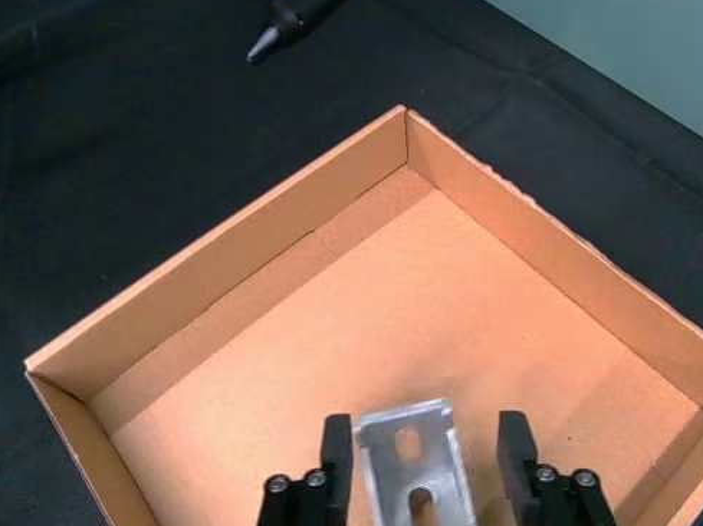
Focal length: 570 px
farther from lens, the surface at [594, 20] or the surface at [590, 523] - the surface at [594, 20]
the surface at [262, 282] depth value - 0.278 meters
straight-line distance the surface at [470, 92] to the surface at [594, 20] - 0.413 meters
